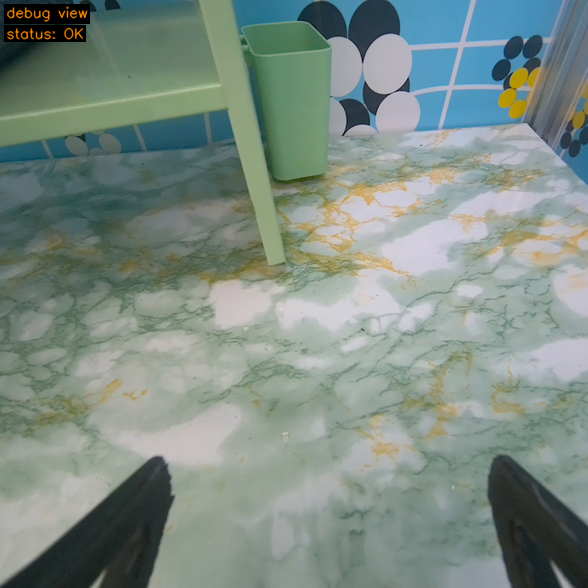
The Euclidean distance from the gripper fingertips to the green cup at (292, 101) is 268 mm.
